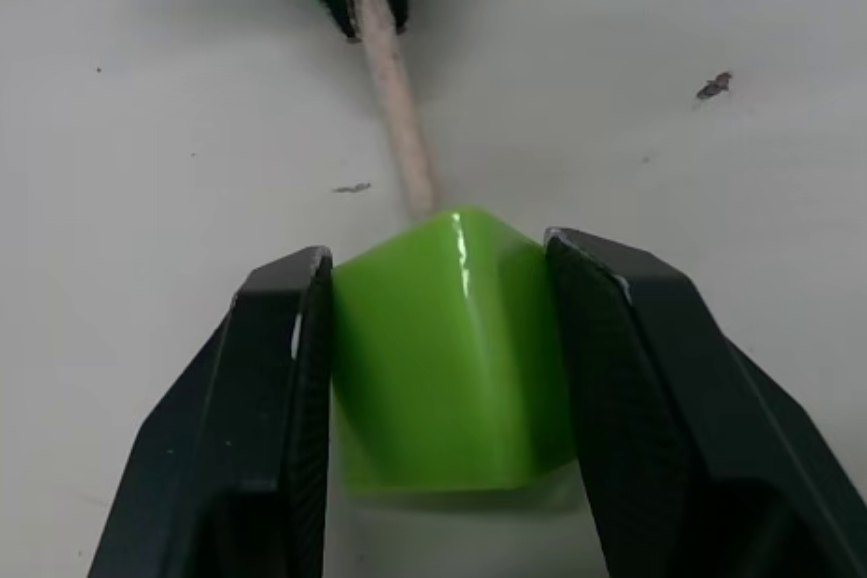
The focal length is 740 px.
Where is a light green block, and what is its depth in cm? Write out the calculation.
Location: (440, 339)
Opposite edges: (431, 217), (463, 492)
Apparent span = sqrt((463 - 431)**2 + (492 - 217)**2) = 277 px
Physical span ~ 3.1 cm
Depth = focal length * physical span / apparent span = 740 * 3.1 / 277 = 8.3 cm
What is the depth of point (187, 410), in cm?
6.5
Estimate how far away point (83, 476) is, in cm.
9.8
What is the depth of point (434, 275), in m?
0.085
